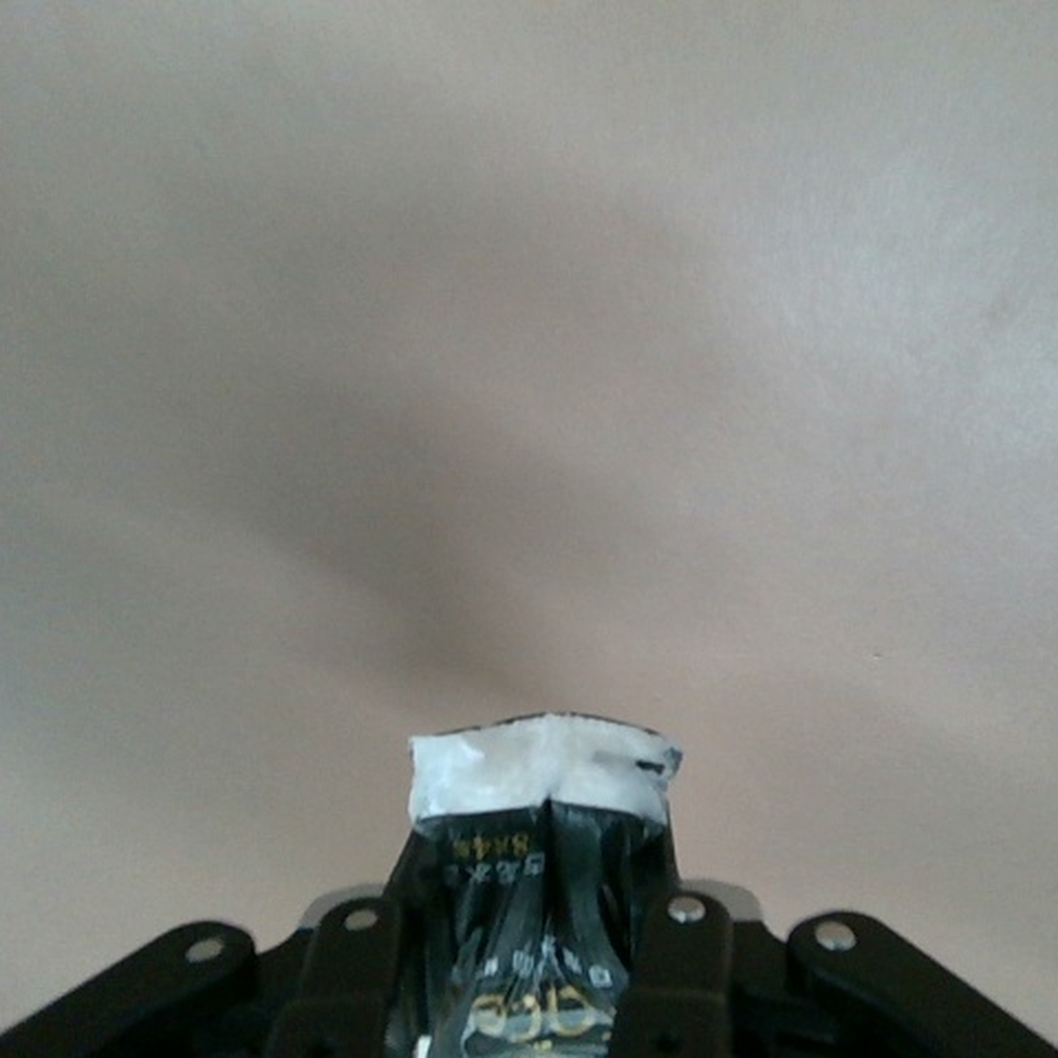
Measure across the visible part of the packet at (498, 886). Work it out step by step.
Physical size ≈ 4.2 cm
Edge pixels: (386, 886), (664, 886)
Apparent size = 664 - 386 = 278 px
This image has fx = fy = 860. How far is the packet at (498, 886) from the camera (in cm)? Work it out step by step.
Distance = focal length × physical size / apparent size = 860 × 4.2 / 278 = 13.0 cm
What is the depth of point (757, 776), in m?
0.29
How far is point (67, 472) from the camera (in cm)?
27.8
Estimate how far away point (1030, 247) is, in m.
0.23
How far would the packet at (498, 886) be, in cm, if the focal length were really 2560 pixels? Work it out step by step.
Distance = focal length × physical size / apparent size = 2560 × 4.2 / 278 = 38.7 cm
